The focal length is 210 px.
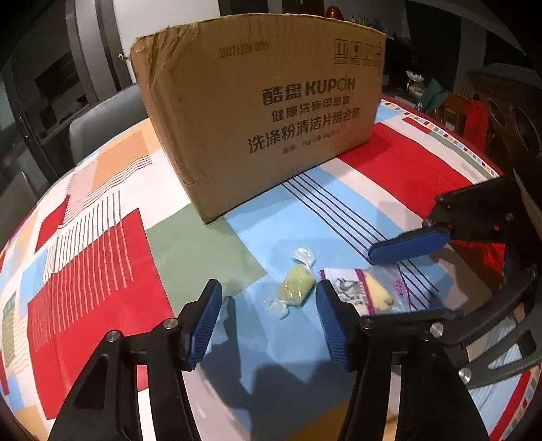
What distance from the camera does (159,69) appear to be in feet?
0.233

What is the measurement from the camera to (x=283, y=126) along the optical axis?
0.481 feet

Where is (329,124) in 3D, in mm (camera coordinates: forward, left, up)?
(171, -57, 100)

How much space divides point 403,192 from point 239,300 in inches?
7.37

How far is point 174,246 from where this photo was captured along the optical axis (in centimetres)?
16.4

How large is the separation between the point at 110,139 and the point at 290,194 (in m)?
0.492

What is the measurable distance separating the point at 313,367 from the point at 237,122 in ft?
0.526

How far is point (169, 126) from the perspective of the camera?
9.9 centimetres

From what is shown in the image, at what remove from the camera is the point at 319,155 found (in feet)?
0.645

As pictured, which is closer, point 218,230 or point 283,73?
point 283,73

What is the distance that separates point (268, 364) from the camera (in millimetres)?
106

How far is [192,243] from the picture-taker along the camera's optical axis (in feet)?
0.539

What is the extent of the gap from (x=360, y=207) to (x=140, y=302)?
0.660 feet

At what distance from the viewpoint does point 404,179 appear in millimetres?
193

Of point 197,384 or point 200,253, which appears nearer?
point 197,384

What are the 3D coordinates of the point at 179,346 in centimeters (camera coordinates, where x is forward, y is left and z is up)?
(6.6, 3.4, -4.4)

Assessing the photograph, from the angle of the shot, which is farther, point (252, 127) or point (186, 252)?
point (186, 252)

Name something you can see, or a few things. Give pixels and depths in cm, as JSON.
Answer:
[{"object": "green candy", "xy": [296, 288], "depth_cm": 12.7}, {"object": "tablecloth", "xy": [101, 298], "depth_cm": 13.6}]
